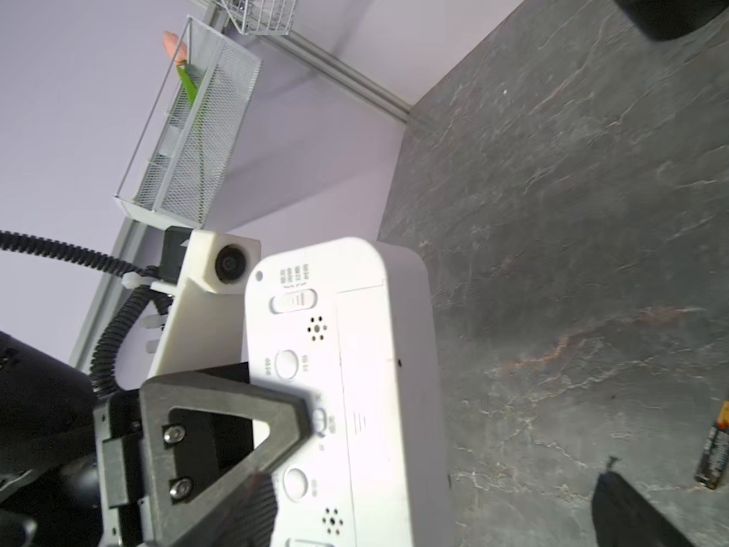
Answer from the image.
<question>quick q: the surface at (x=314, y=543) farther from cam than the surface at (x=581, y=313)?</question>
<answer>no</answer>
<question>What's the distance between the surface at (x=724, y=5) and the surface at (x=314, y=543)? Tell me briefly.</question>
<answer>About 385mm.</answer>
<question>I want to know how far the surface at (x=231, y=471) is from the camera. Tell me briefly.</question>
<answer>Roughly 151mm from the viewpoint.</answer>
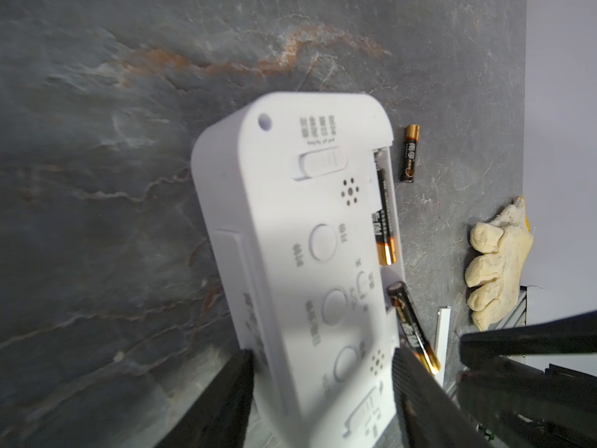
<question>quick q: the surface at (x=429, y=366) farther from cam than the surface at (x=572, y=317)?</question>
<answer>yes</answer>
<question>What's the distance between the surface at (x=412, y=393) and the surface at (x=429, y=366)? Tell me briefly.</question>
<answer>About 49mm.</answer>
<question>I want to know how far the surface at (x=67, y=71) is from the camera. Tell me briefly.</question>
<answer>Roughly 81mm from the viewpoint.</answer>
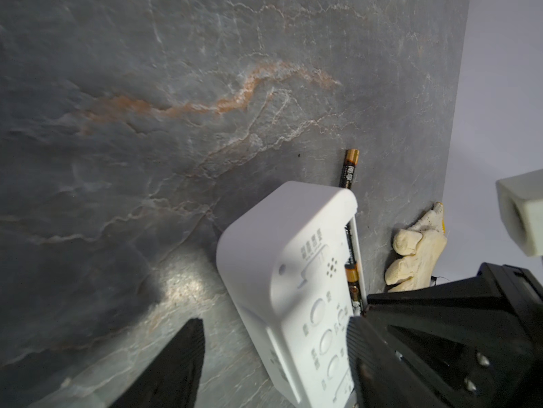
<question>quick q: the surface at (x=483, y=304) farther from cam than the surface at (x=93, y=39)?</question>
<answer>yes</answer>
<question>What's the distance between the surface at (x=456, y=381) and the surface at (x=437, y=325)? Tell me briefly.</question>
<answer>About 36mm.</answer>
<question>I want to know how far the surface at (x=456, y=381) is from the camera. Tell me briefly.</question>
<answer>Roughly 128mm from the viewpoint.</answer>
